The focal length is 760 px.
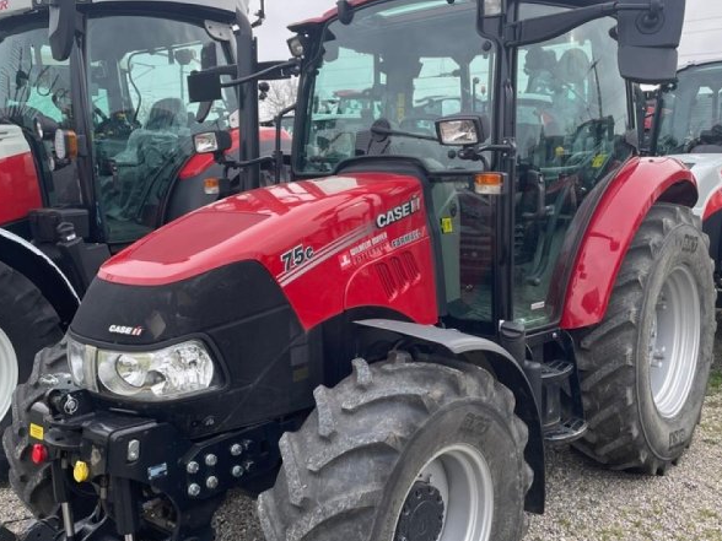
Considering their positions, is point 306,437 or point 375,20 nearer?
point 306,437

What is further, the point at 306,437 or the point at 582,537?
the point at 582,537

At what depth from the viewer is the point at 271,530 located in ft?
6.93

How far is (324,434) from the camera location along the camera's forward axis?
7.07 ft

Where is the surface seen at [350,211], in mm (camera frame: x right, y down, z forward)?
(-36, -205, 2664)

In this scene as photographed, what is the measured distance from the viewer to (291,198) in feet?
9.14

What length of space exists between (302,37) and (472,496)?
2.15m

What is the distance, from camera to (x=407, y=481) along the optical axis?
2251mm

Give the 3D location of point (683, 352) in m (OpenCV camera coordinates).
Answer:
(1.77, 0.45, 4.13)

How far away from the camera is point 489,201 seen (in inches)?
120

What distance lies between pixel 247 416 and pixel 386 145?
130 cm

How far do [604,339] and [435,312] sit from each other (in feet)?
2.86

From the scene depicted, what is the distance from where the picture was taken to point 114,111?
15.4 ft

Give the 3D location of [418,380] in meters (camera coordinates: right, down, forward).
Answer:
(0.18, 0.35, 2.38)

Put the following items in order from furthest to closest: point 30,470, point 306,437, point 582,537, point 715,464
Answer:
1. point 715,464
2. point 582,537
3. point 30,470
4. point 306,437

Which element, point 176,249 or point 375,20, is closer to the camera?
point 176,249

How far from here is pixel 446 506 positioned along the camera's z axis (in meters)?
2.64

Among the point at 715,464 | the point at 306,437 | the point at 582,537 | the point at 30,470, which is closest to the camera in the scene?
the point at 306,437

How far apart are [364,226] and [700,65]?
15.1 ft

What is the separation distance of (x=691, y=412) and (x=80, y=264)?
11.5 ft

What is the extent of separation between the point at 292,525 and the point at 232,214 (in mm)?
1133

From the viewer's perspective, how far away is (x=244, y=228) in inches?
98.9

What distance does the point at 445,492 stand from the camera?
2631 mm
